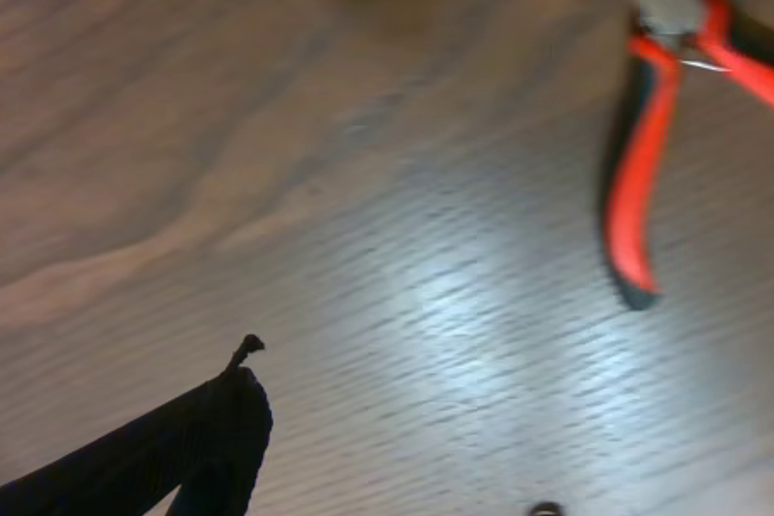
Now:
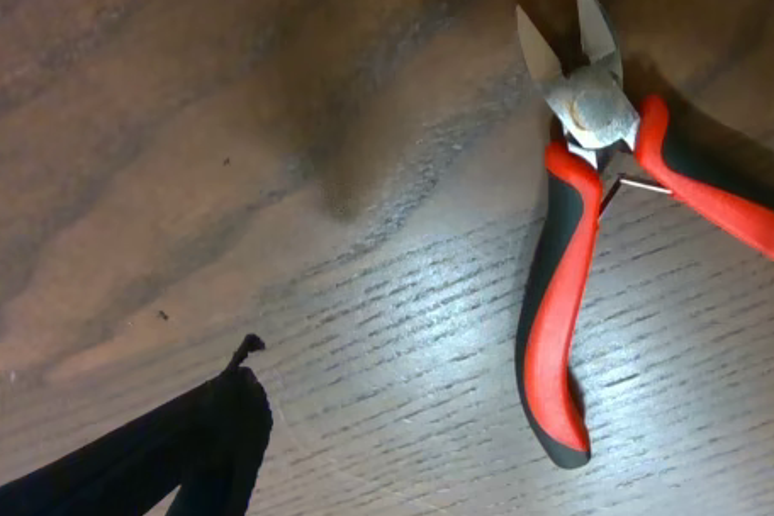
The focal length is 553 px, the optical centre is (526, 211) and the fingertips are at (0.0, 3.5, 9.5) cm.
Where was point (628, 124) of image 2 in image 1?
[700, 14]
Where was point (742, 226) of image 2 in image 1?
out of view
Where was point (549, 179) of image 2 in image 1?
[631, 63]
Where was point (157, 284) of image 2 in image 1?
[313, 165]
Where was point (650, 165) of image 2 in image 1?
[716, 47]
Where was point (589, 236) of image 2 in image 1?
[666, 103]
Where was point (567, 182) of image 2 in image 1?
[649, 60]
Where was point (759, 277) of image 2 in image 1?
out of view
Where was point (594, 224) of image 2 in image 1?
[670, 94]
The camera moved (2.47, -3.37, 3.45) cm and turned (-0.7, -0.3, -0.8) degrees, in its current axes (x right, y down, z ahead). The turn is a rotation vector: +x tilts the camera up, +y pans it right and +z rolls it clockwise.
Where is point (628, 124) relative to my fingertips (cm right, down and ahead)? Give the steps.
In image 1: (700, 14)
Lens distortion: small
Corrected for the turn = (700, 14) rotated by (0.7, 0.3, 0.8) degrees = (707, 9)
Shift in y = 9 - 124 = -115 px
Pixels from centre = 9 - 211 = -202 px
Depth = (focal length * move down - pixels from centre * move ahead) / shift = (553 * (-3.37) - (-202) * 3.45) / (-115) = (-1863.61 - (-696.9)) / (-115) = -1166.71 / (-115) = 10.1 cm
Right of the camera = (x - centre x) * depth / focal length = (628 - 526) * 10.1 / 553 = 1.9 cm
Down from the camera = (y - centre y) * depth / focal length = (124 - 211) * 10.1 / 553 = -1.6 cm
Offset = (right, down, depth) - fingertips = (1.9, -1.6, 10.1) - (0.0, 3.5, 9.5) = (1.9, -5.1, 0.6) cm
Would the fingertips close on that exact spot? no
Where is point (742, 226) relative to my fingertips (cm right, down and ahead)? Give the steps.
In image 1: out of view, so can't triangulate
Estimated depth ~ 10.6 cm
Right of the camera = (x - centre x) * depth / focal length = (742 - 526) * 10.6 / 553 = 4.1 cm
Down from the camera = (y - centre y) * depth / focal length = (226 - 211) * 10.6 / 553 = 0.3 cm
Offset = (right, down, depth) - fingertips = (4.1, 0.3, 10.6) - (0.0, 3.5, 9.5) = (4.1, -3.2, 1.1) cm
Would the fingertips close on that exact spot? no
